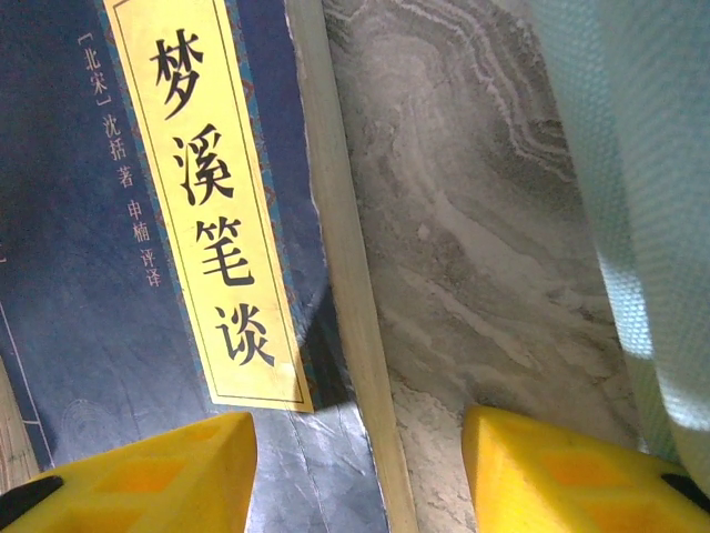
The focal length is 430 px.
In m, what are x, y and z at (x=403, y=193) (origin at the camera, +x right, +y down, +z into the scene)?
(0.009, -0.014, 0.086)

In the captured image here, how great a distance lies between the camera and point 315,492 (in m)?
0.099

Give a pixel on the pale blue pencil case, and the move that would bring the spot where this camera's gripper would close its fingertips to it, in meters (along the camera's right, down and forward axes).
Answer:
[655, 167], offset (0.033, -0.047, -0.045)

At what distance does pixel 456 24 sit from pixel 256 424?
0.303 feet

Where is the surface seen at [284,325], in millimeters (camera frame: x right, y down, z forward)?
(-15, 12, 90)

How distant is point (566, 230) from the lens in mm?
76

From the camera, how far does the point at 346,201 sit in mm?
87

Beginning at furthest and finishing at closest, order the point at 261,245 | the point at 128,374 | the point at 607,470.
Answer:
the point at 128,374 > the point at 261,245 > the point at 607,470

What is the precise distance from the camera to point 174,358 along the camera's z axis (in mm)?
107

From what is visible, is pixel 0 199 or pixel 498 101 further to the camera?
pixel 0 199

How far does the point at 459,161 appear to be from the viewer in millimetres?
80

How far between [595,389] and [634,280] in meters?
0.027

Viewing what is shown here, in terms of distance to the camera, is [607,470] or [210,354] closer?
[607,470]

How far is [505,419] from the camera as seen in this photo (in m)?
0.083

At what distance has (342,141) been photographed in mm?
86

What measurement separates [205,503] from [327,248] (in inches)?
1.82

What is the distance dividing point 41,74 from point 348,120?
0.260 feet

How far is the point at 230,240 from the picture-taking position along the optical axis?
90mm
